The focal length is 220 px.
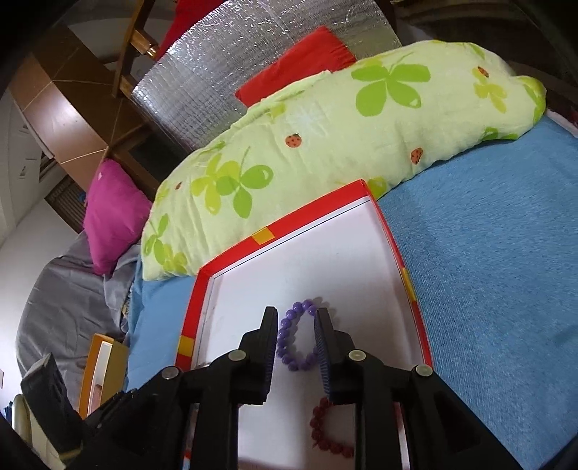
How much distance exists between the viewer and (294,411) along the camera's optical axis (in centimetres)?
14.4

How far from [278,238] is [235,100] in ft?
2.38

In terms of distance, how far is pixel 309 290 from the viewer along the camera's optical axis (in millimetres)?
207

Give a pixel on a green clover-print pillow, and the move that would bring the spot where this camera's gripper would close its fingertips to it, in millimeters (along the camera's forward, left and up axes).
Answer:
(343, 145), offset (83, -53, 153)

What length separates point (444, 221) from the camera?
0.17 m

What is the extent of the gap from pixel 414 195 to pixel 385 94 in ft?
0.37

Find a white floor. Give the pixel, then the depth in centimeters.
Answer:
(337,265), 20.4 centimeters

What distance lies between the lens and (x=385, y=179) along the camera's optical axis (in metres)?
0.21

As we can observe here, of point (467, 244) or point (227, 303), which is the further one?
point (227, 303)

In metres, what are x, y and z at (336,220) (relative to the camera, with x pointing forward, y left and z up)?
(0.237, -0.048, 0.038)

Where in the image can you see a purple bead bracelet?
(289, 324)

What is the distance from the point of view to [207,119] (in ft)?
2.40

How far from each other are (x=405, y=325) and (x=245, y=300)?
0.588 feet

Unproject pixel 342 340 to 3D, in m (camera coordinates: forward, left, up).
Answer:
(0.091, -0.022, -0.037)

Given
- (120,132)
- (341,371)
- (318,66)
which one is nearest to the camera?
(341,371)

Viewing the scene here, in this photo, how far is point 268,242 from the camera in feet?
0.92

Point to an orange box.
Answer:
(105, 369)

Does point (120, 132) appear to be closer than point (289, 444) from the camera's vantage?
No

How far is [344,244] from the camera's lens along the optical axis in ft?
0.70

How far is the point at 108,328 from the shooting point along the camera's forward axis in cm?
53.3

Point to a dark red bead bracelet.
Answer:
(320,434)

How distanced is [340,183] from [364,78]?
0.436 feet
